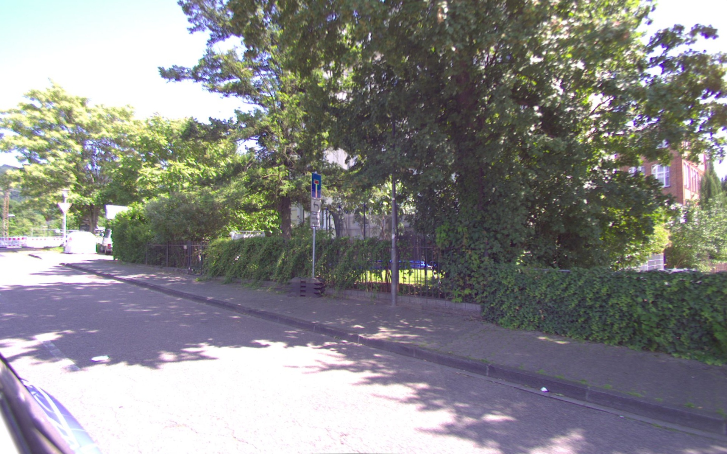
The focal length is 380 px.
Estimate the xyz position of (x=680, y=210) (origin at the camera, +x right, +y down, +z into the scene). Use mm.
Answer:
(6107, -276, 7144)

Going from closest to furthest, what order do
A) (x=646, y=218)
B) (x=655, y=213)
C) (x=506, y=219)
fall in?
(x=506, y=219)
(x=646, y=218)
(x=655, y=213)

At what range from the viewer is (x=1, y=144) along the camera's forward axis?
2891 centimetres

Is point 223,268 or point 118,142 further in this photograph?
point 118,142

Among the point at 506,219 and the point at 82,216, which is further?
the point at 82,216

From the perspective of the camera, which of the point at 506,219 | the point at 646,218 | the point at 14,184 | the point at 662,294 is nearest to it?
the point at 662,294

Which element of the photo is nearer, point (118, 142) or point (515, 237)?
point (515, 237)

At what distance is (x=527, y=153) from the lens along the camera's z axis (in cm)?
722

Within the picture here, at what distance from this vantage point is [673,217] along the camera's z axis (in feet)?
26.2

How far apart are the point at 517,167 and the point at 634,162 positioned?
4.09 metres

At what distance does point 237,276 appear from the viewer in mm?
11639

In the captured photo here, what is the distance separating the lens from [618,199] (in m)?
6.71

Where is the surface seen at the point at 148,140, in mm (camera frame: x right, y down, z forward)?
(-14634, -5786, 26353)

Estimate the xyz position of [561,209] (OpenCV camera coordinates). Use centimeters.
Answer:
(381, -30, 707)

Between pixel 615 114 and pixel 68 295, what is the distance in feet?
40.4

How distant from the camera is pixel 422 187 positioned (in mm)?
6523

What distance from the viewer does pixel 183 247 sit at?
14.6 meters

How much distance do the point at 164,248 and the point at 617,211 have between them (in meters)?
17.5

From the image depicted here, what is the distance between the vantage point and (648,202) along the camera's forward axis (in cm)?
672

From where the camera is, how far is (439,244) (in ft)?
24.3

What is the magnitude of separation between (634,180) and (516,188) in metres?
3.24

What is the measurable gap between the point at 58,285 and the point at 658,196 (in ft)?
50.1

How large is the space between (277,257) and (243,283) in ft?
4.78
